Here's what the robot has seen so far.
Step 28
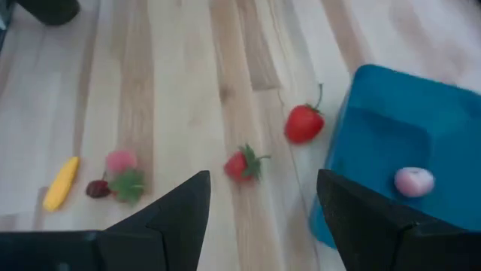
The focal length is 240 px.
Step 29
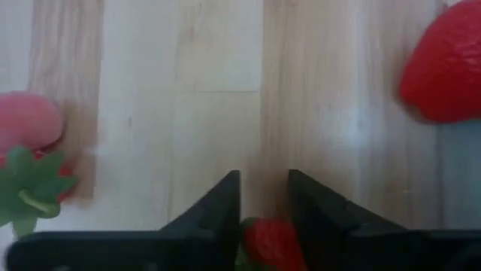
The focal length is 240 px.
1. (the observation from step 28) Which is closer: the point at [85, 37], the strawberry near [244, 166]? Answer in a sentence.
Looking at the point at [85, 37] and the strawberry near [244, 166], the camera sits closer to the strawberry near [244, 166].
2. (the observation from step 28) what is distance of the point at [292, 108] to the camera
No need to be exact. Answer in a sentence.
The distance between the lens and the point at [292, 108] is 310 millimetres.
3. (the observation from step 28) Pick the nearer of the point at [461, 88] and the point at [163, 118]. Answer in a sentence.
Between the point at [163, 118] and the point at [461, 88], the nearer to the camera turns out to be the point at [461, 88].
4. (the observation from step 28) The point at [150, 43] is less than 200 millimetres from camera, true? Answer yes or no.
no
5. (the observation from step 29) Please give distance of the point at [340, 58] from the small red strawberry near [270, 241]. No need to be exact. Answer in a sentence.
The 3D distance between the point at [340, 58] and the small red strawberry near [270, 241] comes to 83 millimetres.
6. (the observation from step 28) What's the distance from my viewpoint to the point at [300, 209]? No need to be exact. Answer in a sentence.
The range from the camera to the point at [300, 209] is 262 millimetres.
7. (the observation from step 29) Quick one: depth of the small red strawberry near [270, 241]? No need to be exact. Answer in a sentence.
The picture puts the small red strawberry near [270, 241] at a depth of 84 millimetres.
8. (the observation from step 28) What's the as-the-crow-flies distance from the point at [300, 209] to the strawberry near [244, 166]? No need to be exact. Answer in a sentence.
The actual distance between the point at [300, 209] and the strawberry near [244, 166] is close to 78 millimetres.
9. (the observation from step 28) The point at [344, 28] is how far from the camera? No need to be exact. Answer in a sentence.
The depth of the point at [344, 28] is 358 millimetres.
